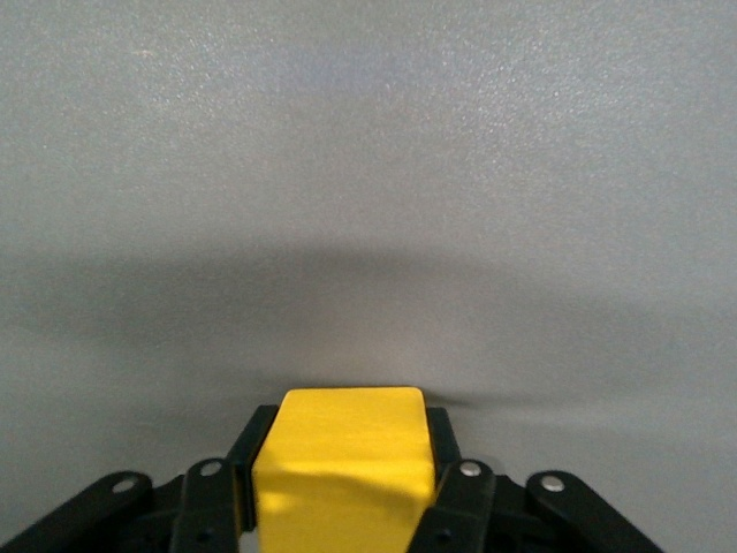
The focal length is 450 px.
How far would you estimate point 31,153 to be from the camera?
0.15m

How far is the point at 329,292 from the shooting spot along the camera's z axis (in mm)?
161

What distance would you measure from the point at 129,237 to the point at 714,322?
21.4 centimetres

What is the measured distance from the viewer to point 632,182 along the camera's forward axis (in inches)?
6.03

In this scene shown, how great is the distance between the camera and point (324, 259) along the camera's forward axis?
6.24 inches

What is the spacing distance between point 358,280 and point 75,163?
10.7cm

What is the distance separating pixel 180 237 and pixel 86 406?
77 millimetres

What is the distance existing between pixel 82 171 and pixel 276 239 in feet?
0.23

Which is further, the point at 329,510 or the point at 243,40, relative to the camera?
the point at 243,40

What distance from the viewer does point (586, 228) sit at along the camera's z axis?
156mm

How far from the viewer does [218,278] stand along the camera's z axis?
0.16m

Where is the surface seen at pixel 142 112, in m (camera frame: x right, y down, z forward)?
(-0.078, -0.056, 0.150)

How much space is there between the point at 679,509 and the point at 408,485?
0.436ft

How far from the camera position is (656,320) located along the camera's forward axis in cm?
16.2

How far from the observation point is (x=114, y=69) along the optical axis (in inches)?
5.82

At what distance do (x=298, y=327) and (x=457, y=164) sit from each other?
0.265 feet

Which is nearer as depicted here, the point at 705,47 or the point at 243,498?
the point at 243,498

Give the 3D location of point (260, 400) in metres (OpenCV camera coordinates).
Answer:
(-0.042, 0.046, 0.168)

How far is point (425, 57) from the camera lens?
0.15 meters

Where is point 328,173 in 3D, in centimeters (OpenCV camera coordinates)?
(-1.5, -3.6, 15.3)

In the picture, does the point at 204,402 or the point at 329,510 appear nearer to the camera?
the point at 329,510
